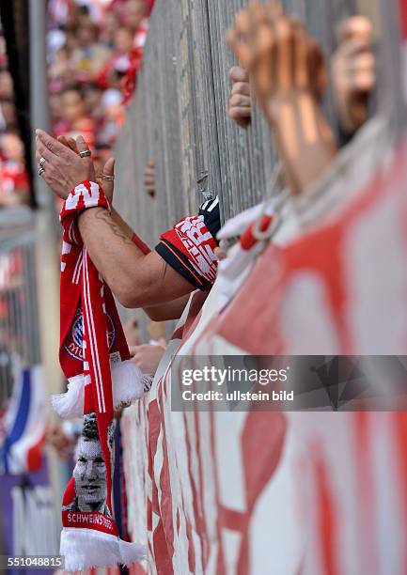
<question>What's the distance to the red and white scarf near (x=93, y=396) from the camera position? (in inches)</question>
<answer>about 133.3 inches</answer>
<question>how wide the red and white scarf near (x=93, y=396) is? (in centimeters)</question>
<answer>about 19.1 centimeters</answer>
